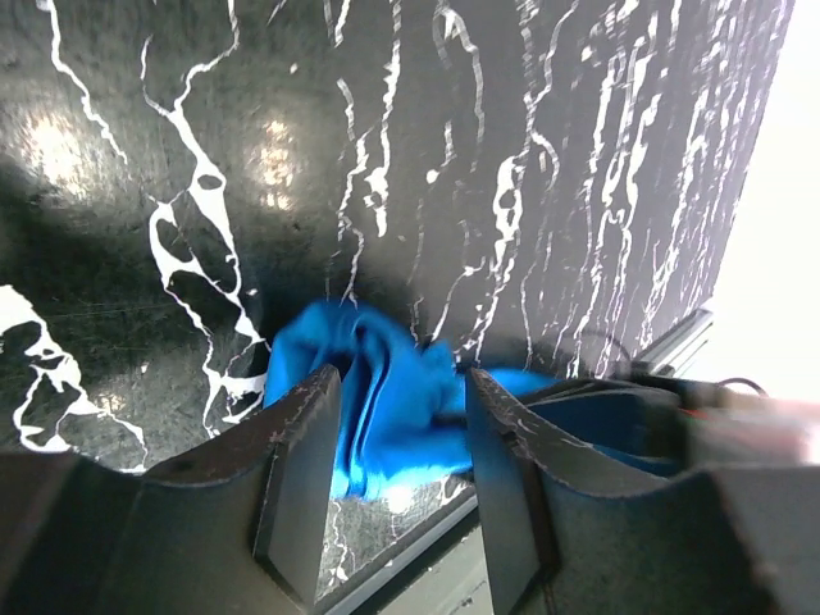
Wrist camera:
Input: Looking at the image, how far left or right of the fingertips is the blue cloth at pixel (400, 387)? I need it in mm.
Output: left by 3 mm
